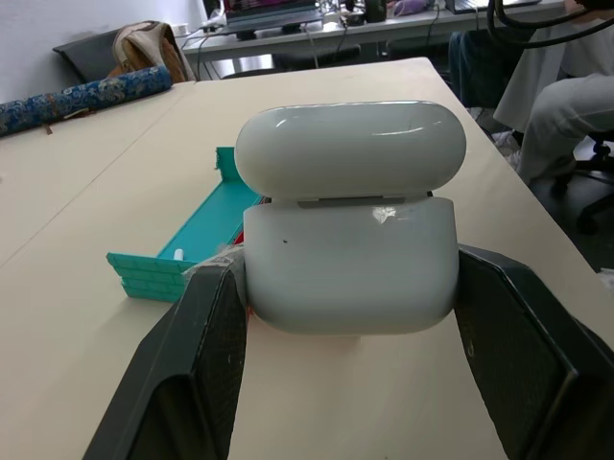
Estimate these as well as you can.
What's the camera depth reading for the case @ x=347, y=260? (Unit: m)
About 0.085 meters from the camera.
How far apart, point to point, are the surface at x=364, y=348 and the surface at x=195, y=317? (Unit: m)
Roughly 0.147 meters in a straight line.
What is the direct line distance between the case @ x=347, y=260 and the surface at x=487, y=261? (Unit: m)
It's about 0.030 meters.
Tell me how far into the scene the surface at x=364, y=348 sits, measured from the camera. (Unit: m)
The camera is 0.196 meters from the surface at x=364, y=348.
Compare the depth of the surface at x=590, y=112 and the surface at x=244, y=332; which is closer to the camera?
The surface at x=244, y=332 is in front.
